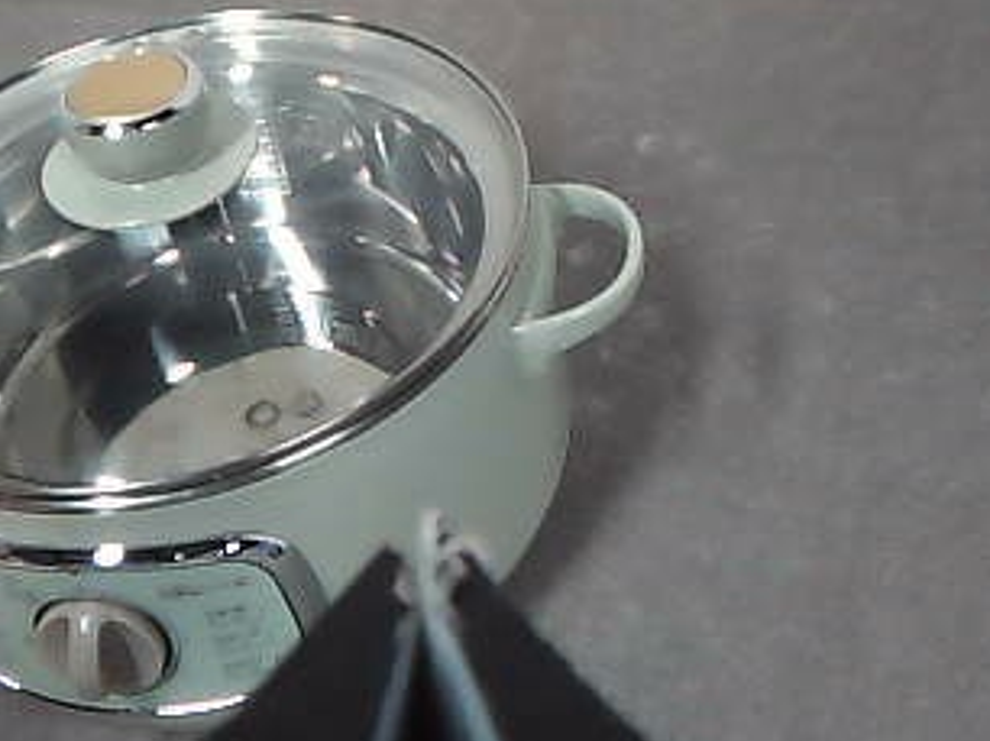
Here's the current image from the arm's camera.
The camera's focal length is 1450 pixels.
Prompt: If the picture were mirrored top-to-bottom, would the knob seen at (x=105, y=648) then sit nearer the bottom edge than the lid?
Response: no

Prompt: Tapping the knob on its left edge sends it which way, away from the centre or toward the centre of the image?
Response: toward the centre

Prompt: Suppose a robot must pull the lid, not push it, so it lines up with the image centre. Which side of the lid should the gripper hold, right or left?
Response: right

